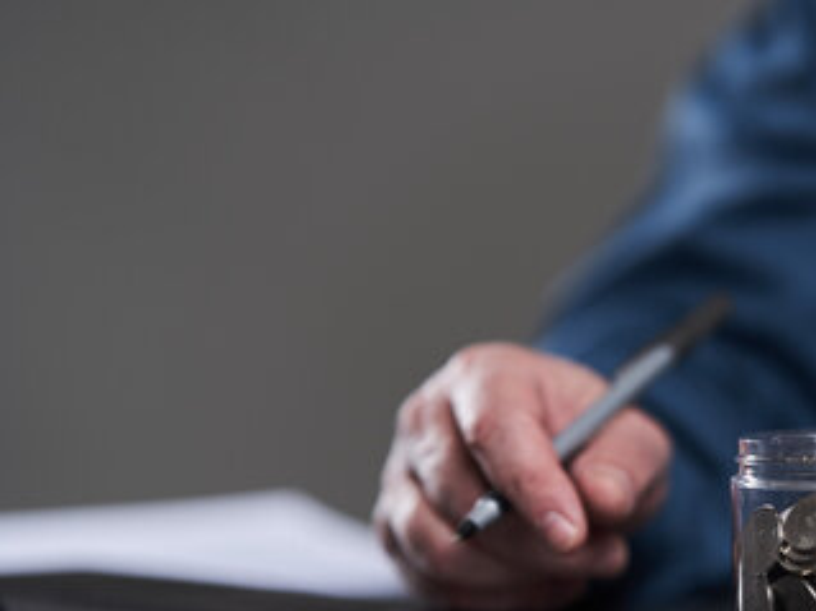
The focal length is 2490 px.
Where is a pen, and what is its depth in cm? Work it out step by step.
Location: (612, 400)
Edge pixels: (456, 538), (725, 297)
Apparent size = √((725 - 456)² + (538 - 297)²) = 361 px
True size ≈ 13.8 cm
Depth = focal length × true size / apparent size = 2490 × 13.8 / 361 = 95.2 cm
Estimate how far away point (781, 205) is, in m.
1.278
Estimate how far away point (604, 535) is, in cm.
92.2
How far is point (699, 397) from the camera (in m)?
1.180
